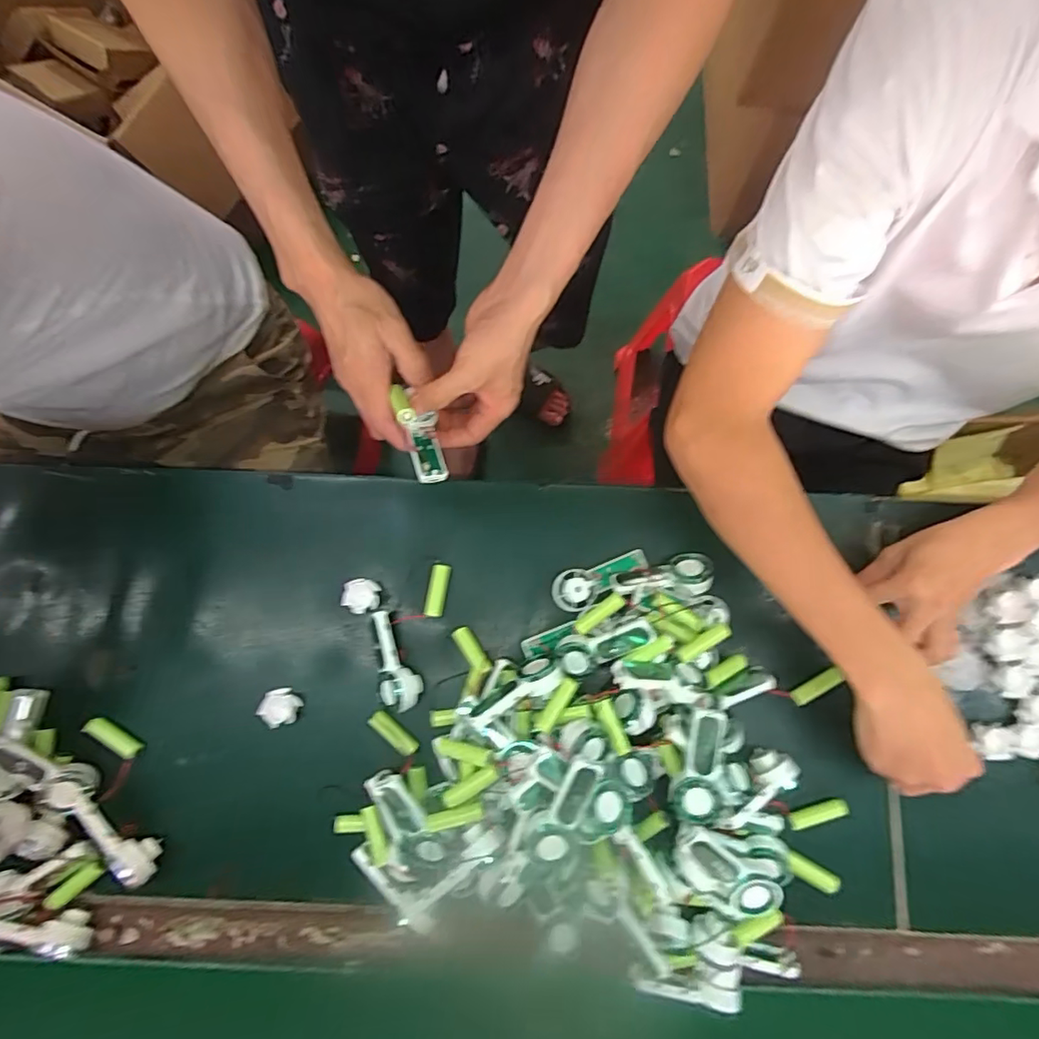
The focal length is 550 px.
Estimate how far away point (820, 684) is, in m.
0.515
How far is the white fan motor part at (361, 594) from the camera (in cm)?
54.0
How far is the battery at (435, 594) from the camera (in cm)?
54.4
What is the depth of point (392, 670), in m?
0.503
